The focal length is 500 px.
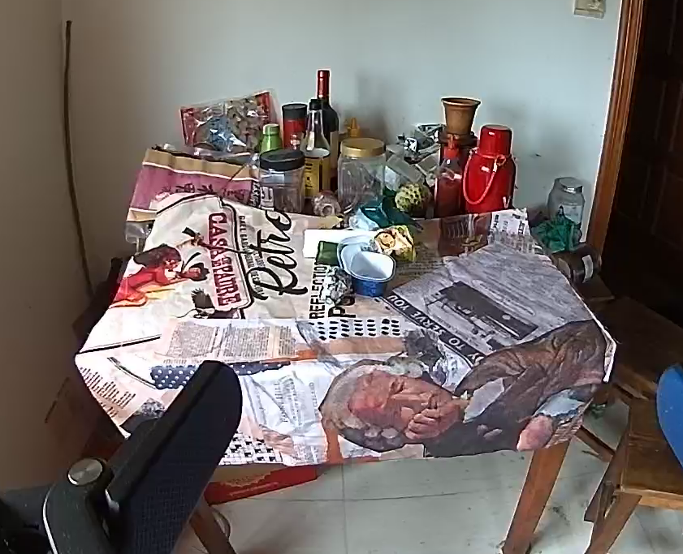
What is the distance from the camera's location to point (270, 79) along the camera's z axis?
1.175 m

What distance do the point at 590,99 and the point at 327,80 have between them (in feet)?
2.365

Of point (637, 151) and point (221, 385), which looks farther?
point (637, 151)

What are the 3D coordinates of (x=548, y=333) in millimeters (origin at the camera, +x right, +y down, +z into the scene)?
(288, 85, 659)

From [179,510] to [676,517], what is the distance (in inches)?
56.52

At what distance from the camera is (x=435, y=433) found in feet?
2.282

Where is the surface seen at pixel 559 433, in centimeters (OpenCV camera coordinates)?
(33.0, 25.6, 70.8)

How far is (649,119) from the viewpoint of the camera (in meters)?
1.872

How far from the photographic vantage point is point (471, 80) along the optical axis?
1.162 metres

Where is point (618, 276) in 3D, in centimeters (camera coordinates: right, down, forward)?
(128.4, 1.6, 208.0)

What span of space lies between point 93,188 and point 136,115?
0.254 meters

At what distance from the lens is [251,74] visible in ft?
3.834

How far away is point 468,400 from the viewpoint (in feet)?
2.158

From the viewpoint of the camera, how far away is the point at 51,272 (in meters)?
1.182

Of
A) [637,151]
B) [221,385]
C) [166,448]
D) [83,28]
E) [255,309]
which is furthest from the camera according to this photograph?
[637,151]

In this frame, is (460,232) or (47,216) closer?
(460,232)

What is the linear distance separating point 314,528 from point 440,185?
0.893m

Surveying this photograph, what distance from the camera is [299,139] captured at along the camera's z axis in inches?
42.72

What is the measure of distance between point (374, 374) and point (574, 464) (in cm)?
96.1

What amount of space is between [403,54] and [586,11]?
50.2 centimetres

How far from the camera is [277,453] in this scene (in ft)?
2.360

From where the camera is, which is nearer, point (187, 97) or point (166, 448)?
point (166, 448)

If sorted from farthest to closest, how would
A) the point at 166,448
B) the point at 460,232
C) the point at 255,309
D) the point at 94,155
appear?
1. the point at 94,155
2. the point at 460,232
3. the point at 255,309
4. the point at 166,448
